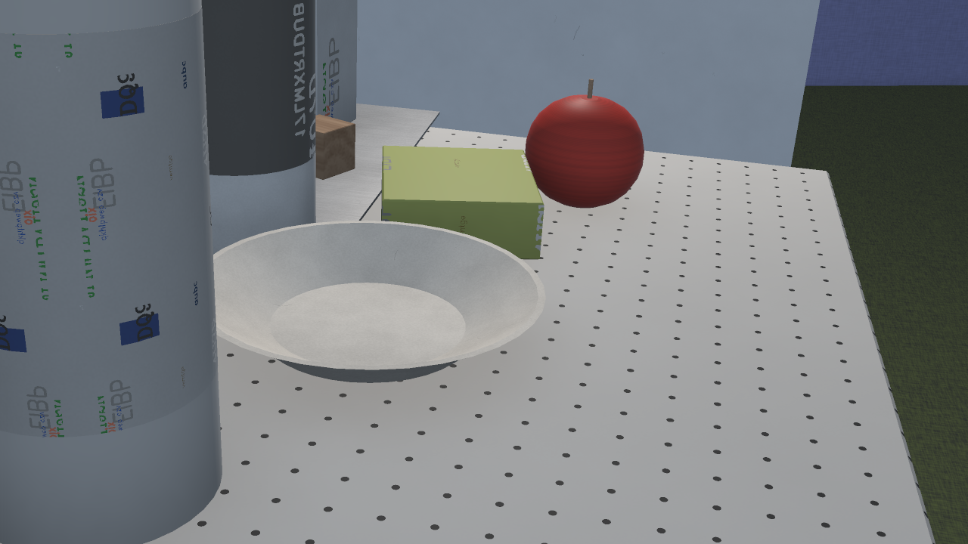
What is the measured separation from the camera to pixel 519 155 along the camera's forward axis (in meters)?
0.59

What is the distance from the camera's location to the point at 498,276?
475 millimetres

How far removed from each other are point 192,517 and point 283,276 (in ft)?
0.52

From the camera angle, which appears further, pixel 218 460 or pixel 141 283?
pixel 218 460

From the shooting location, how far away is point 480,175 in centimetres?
56.0

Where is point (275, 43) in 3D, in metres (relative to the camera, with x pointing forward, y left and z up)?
(0.486, 0.091, 0.100)

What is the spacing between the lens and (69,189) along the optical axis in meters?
0.28

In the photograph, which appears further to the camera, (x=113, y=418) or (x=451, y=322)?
(x=451, y=322)

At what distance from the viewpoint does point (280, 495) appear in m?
0.35

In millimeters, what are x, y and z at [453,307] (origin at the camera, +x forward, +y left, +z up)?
(472, 13, -15)

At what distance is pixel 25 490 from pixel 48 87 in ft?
0.38

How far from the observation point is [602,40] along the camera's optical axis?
1015 millimetres

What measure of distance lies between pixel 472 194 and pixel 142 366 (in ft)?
0.83

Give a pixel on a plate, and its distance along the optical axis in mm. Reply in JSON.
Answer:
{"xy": [371, 298], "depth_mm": 476}

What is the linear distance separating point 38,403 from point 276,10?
0.777ft

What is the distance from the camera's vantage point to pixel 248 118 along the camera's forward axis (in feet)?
1.61

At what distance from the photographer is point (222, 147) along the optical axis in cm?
49.5

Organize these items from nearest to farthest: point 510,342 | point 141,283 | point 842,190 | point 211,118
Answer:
point 141,283 → point 510,342 → point 211,118 → point 842,190
